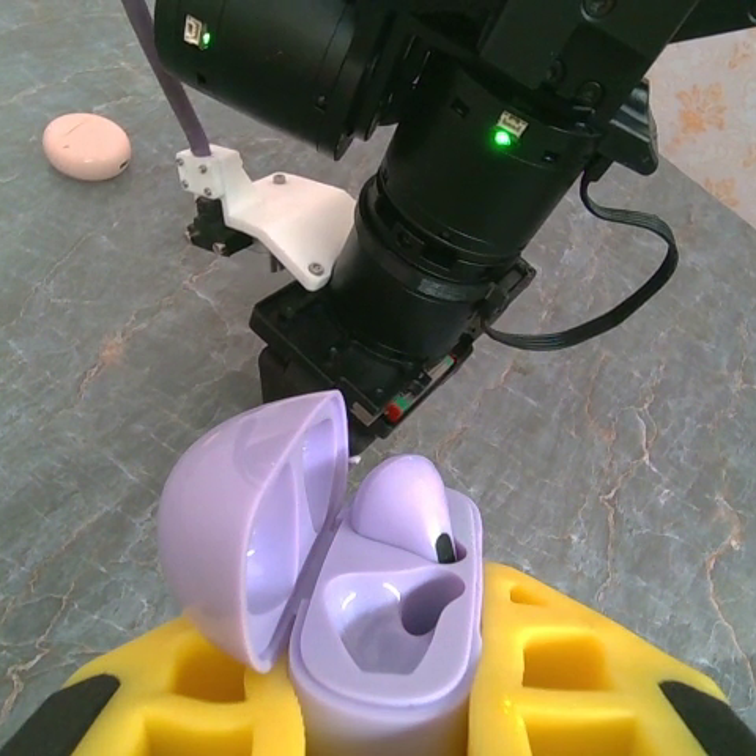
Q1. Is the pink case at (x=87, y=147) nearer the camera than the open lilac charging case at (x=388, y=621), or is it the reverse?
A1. The open lilac charging case.

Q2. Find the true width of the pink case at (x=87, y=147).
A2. 0.049 m.

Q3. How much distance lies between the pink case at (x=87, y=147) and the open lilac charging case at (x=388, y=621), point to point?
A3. 0.385 m.

